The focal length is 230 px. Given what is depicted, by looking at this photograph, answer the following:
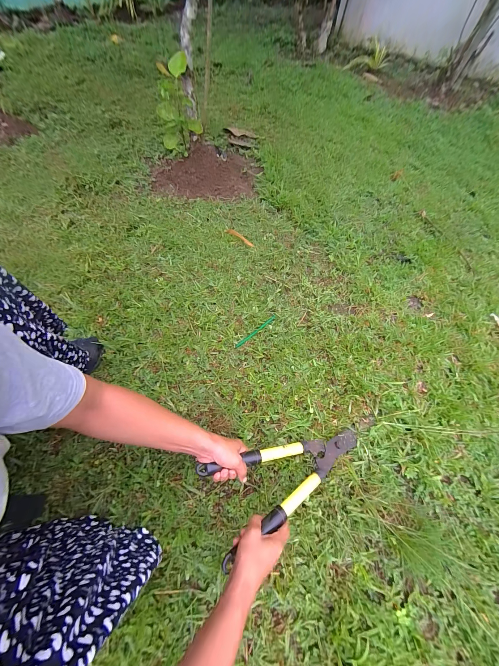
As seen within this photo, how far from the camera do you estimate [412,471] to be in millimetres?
577

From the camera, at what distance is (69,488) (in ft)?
1.701

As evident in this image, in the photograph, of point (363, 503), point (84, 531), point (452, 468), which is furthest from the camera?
point (452, 468)

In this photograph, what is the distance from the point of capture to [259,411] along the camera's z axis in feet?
2.081

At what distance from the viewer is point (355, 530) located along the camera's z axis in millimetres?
499

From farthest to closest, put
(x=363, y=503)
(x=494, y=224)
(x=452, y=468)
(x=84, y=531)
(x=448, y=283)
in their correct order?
(x=494, y=224) → (x=448, y=283) → (x=452, y=468) → (x=363, y=503) → (x=84, y=531)

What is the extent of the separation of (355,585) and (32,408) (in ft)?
2.143

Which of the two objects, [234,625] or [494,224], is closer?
[234,625]

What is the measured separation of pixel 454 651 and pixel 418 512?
20.8 cm

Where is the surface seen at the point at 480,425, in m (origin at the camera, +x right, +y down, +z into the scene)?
(0.649, 0.259, 0.642)

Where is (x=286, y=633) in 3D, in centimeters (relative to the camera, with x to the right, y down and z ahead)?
(6.9, 54.9, 43.0)

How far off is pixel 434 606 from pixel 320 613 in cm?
23.3

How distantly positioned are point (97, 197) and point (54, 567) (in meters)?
1.320

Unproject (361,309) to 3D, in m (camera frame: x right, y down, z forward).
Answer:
(0.407, -0.085, 0.835)

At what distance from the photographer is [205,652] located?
11.30 inches

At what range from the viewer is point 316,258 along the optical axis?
3.121ft

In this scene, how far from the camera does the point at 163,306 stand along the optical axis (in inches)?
31.31

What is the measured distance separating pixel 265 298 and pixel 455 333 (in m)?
0.662

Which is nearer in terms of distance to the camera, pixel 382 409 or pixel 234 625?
pixel 234 625

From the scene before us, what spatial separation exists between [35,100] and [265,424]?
9.053 feet

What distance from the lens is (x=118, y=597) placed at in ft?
1.023

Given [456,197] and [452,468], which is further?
[456,197]

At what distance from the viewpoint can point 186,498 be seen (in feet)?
1.708
